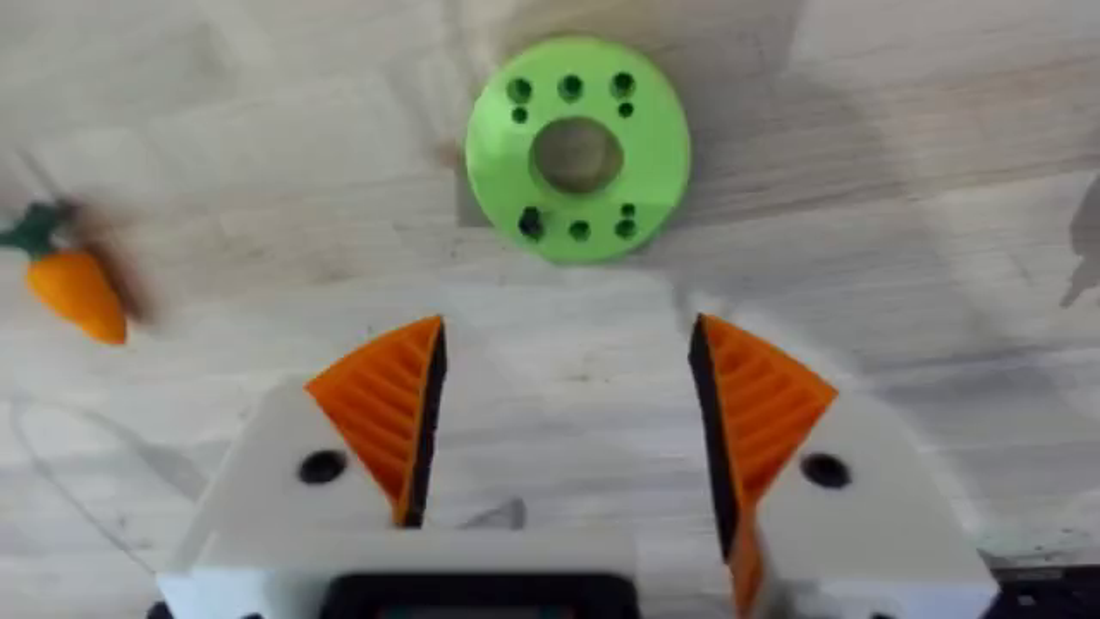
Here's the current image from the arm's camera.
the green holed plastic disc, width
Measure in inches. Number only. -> 3.4
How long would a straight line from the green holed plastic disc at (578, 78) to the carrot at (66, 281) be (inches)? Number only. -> 10.3
